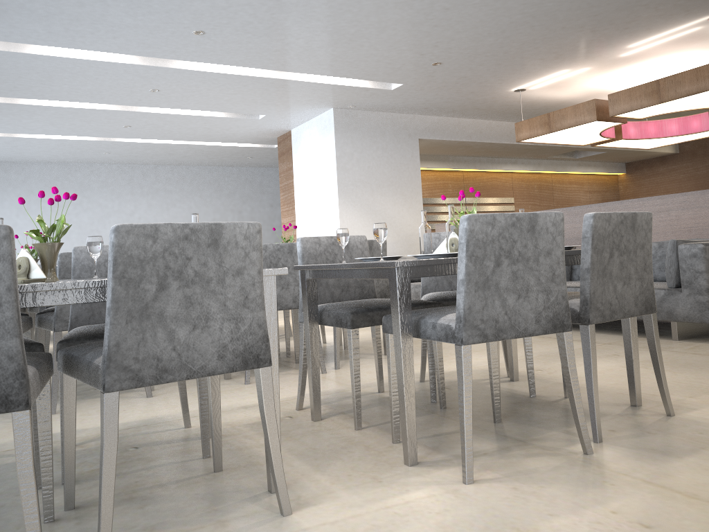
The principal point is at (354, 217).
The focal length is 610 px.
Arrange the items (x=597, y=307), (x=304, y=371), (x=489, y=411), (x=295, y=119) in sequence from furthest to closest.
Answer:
(x=295, y=119) > (x=304, y=371) > (x=489, y=411) > (x=597, y=307)

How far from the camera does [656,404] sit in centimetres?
245

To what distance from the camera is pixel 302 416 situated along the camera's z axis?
257cm

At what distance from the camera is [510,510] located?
1.53m

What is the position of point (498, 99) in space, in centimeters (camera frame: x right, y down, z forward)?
(178, -146, 755)

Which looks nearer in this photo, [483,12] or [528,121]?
[483,12]

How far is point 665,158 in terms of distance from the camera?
1109 centimetres

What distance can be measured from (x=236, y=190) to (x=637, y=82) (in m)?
7.15

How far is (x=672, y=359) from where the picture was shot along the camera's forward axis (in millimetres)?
3351

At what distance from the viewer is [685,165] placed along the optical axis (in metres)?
10.8

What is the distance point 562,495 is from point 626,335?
3.42 ft

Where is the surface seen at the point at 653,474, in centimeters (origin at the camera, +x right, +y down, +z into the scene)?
(84, 72, 171)

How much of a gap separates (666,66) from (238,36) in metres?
4.55

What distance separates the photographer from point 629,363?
2447 millimetres

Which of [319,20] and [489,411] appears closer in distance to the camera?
[489,411]

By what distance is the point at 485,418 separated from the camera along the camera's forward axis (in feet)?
7.84

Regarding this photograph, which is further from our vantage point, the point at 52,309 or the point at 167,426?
the point at 52,309

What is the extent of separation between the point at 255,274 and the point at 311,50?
4146 millimetres

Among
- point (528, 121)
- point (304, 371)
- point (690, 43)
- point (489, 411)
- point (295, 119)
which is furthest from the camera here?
point (295, 119)

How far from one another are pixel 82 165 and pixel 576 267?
825 centimetres

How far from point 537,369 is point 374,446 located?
148 cm

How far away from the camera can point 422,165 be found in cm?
945

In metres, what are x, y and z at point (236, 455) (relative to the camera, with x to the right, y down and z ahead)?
(-0.41, 0.82, 2.10)
